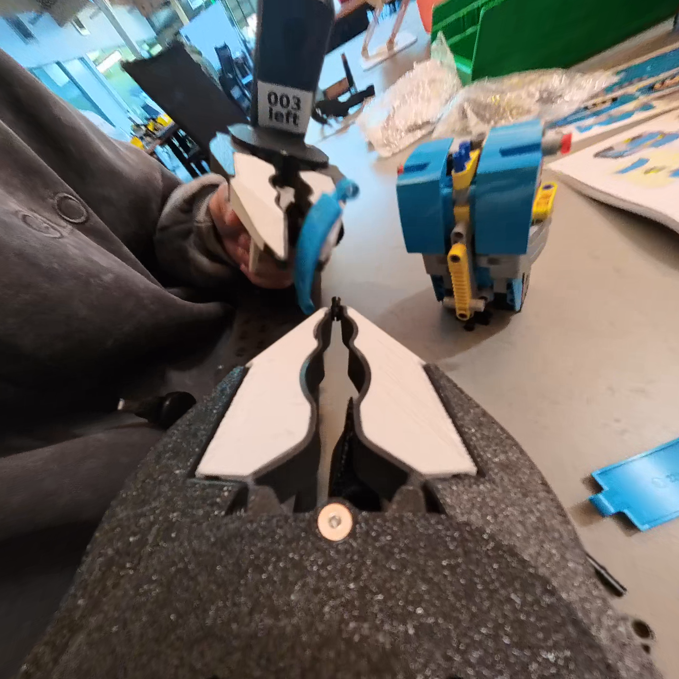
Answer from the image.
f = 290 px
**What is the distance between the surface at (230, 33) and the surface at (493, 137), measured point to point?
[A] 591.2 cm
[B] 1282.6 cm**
A

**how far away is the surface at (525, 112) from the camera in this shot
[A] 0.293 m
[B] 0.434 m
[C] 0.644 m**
A

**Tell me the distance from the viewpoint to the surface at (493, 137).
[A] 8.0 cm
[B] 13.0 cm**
B

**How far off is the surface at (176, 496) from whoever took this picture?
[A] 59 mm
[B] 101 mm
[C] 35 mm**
A

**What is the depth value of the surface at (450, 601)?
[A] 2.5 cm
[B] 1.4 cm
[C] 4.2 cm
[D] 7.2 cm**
C

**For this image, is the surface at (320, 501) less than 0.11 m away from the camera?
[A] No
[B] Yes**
A

